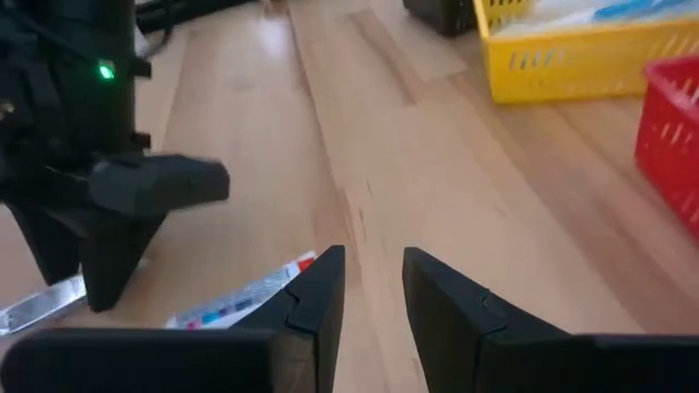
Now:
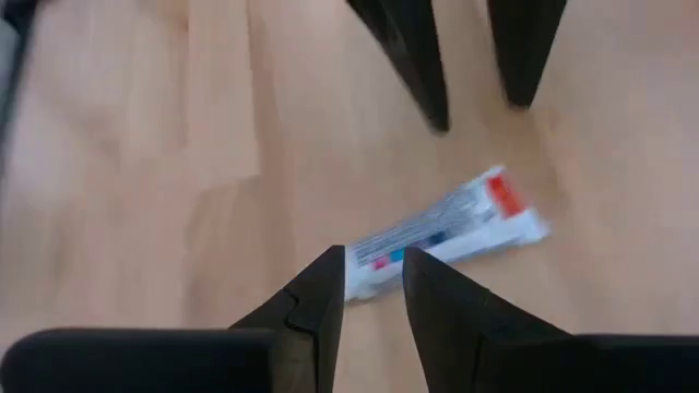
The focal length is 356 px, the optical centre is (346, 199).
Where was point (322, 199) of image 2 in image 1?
[180, 282]
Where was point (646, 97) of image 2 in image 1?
[423, 201]
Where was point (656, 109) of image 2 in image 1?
[429, 209]
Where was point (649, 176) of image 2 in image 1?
hidden
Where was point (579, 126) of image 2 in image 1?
[377, 222]
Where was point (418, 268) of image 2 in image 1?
on the gripper
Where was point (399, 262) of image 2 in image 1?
[208, 325]
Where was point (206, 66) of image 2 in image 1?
hidden
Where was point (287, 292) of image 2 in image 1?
on the gripper
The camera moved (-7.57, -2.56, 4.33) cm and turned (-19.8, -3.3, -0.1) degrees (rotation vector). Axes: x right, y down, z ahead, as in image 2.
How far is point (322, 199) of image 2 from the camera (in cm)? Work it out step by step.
Match in image 1: (180, 282)
Lens distortion: small
Corrected for the turn = (180, 282) rotated by (19.8, 3.3, 0.1) degrees = (207, 157)
Shift in x = 207 - 322 = -115 px
Pixels from centre = 207 - 346 = -139 px
Depth = (focal length * move right - pixels from centre * move ahead) / shift = (356 * (-7.57) - (-139) * 4.33) / (-115) = (-2694.92 - (-601.87)) / (-115) = -2093.05 / (-115) = 18.2 cm
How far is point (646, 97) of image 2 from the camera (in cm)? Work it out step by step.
Match in image 1: (423, 201)
Lens distortion: small
Corrected for the turn = (423, 201) rotated by (19.8, 3.3, 0.1) degrees = (451, 72)
Shift in x = 451 - 646 = -195 px
Pixels from centre = 451 - 346 = 105 px
Depth = (focal length * move right - pixels from centre * move ahead) / shift = (356 * (-7.57) - 105 * 4.33) / (-195) = (-2694.92 - 454.65) / (-195) = -3149.57 / (-195) = 16.2 cm
